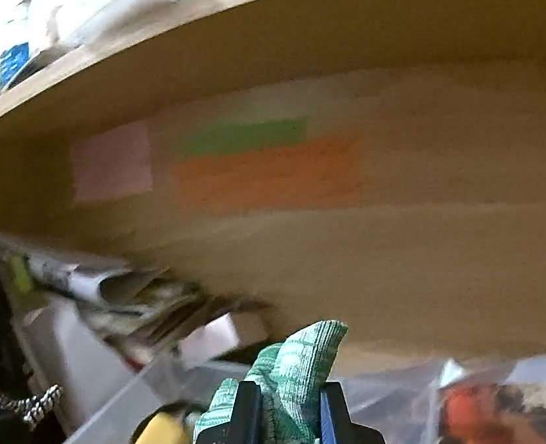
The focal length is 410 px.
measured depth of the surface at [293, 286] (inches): 17
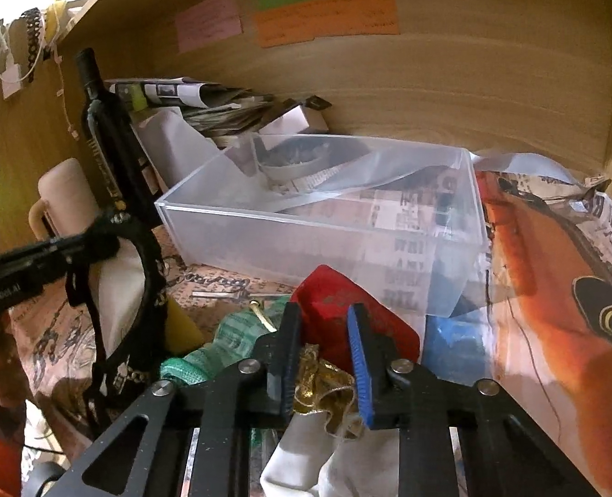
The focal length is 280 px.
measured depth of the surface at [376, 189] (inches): 13
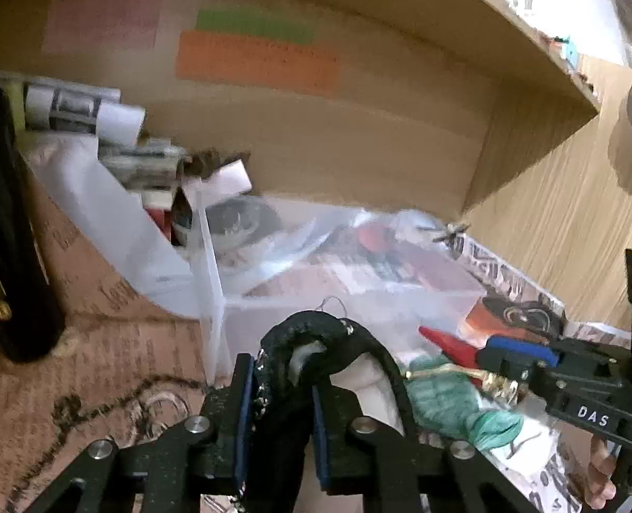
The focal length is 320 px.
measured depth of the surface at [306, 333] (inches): 5
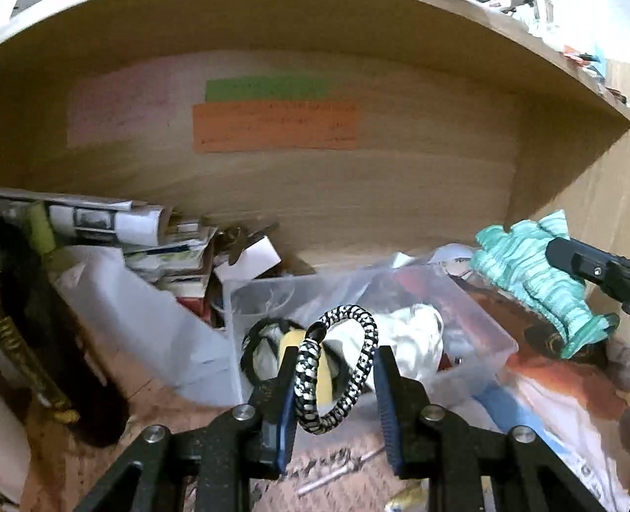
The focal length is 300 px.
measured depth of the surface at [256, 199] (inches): 15
